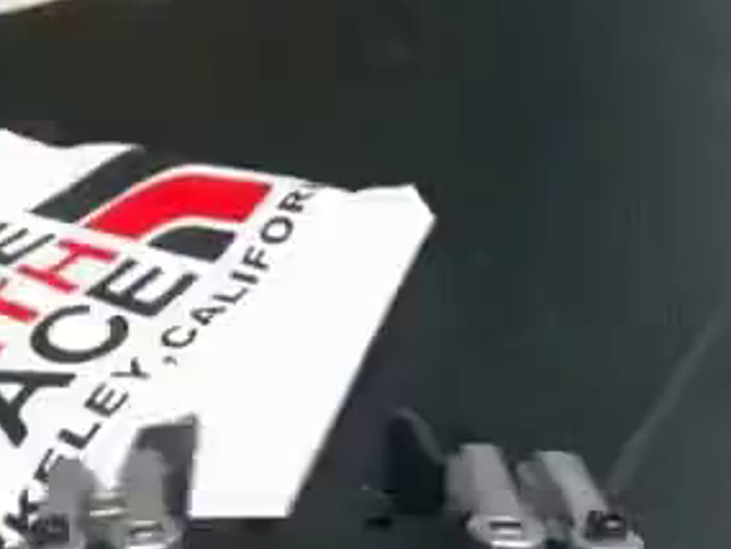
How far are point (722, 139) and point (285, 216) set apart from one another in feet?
0.515

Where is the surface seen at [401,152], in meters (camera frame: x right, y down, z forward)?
(0.014, -0.051, 0.354)

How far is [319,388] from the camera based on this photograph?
0.249 metres

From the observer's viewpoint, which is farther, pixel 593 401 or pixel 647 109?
pixel 647 109

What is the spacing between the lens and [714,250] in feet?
0.863

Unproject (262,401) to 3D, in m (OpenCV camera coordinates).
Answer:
(-0.031, 0.037, 0.247)

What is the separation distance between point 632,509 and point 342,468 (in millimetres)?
73

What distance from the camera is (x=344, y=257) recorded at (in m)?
0.298

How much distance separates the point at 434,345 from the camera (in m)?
0.261

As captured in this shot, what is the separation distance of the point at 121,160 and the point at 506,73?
18.4 cm

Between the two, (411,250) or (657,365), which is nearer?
(657,365)

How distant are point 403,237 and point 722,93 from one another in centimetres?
13.2

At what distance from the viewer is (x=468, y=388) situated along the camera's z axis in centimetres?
24.5

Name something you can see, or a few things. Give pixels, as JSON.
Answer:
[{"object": "T-shirt", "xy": [26, 370]}]

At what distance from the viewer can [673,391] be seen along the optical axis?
22.8 centimetres

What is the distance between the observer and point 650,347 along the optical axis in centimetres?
24.0

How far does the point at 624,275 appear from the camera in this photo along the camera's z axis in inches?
10.38

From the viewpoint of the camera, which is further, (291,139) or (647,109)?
(291,139)
